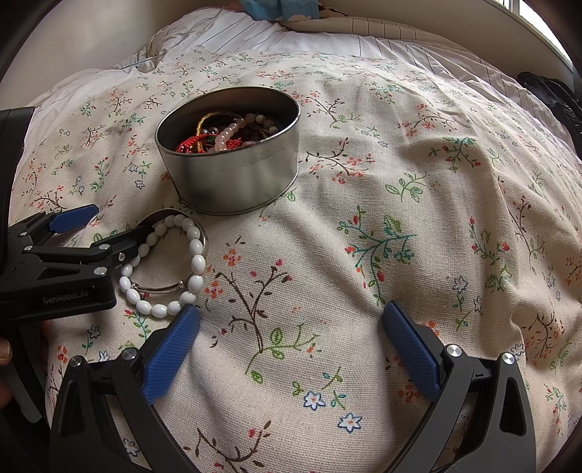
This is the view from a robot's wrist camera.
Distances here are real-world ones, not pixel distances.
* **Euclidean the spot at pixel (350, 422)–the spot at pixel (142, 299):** 12.4 centimetres.
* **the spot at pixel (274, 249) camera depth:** 11.7 centimetres.
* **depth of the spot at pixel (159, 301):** 10.6 centimetres.
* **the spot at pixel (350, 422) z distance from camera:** 6.6 centimetres.
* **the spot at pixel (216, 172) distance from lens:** 11.0 centimetres.
